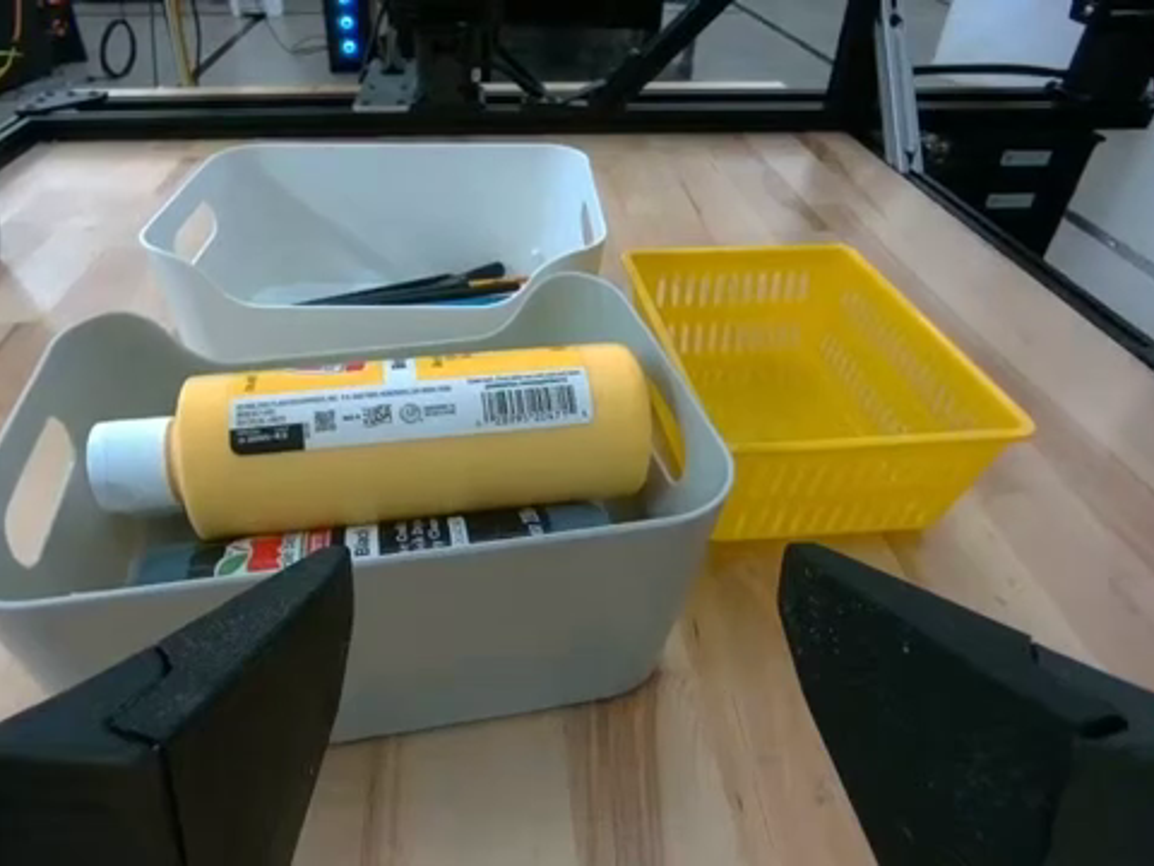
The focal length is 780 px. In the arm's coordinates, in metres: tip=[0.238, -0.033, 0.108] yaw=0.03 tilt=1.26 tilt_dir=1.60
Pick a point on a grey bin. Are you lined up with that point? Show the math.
Grey bin: pixel (61, 554)
Where the gripper would land if it went straight down: below the image
Error right in the image ~ -0.138 m
Error up in the image ~ 0.082 m
Image right, in the arm's axes = (cos(yaw), sin(yaw)) = (cos(0.03), sin(0.03)) = (1.000, 0.030)
Image up, in the arm's axes = (-sin(yaw), cos(yaw)) = (-0.030, 1.000)
Move = error right * image right + error up * image up = -0.138 * (1.000, 0.030) + 0.082 * (-0.030, 1.000) = (-0.140, 0.078) m
New position = tip + move = (0.238, -0.033) + (-0.140, 0.078) = (0.098, 0.045) m
Distance to move = sqrt((-0.140)**2 + 0.078**2) = 0.160 m
Lined up (within 0.02 m)? 0.160 >= 0.02, so no
